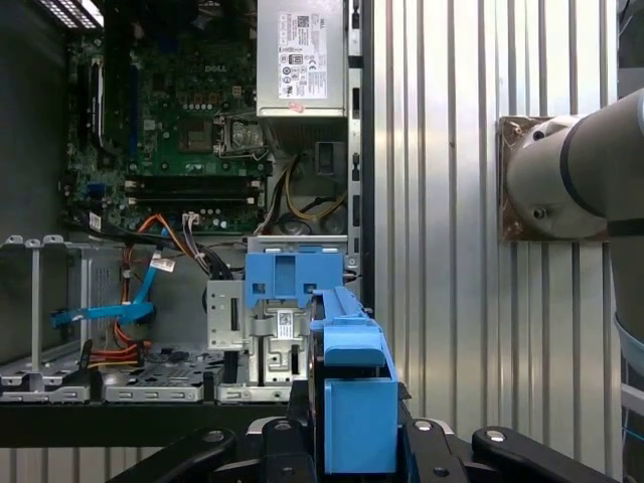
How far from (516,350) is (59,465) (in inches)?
23.71

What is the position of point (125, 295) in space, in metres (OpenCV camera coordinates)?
(-0.208, 0.053, 0.424)

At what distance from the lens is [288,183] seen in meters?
0.464

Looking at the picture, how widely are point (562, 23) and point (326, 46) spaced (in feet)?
1.227

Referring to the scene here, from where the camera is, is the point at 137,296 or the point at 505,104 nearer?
the point at 137,296

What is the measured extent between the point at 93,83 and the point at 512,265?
53.4cm

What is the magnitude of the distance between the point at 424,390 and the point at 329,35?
1.391ft

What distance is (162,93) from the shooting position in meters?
0.487

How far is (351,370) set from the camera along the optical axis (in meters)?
0.116

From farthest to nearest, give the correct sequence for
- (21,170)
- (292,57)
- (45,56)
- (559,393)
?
(559,393) > (45,56) > (21,170) > (292,57)

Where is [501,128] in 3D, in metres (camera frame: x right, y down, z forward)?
(0.231, -0.150, 0.505)

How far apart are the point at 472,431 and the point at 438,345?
11.9 cm

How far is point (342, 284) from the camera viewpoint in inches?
13.12

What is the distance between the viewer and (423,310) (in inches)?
20.14

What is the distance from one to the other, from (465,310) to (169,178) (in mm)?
403

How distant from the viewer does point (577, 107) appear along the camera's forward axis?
20.29 inches

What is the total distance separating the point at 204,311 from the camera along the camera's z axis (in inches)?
19.73

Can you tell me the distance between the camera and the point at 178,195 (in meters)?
0.474

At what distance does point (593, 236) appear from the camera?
494 millimetres

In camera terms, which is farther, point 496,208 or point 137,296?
point 496,208

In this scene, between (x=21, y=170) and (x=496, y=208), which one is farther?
(x=496, y=208)

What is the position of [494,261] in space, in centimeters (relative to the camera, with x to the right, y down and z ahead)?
(22.4, 1.9, 51.0)

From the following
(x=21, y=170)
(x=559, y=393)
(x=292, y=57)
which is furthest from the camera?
(x=559, y=393)
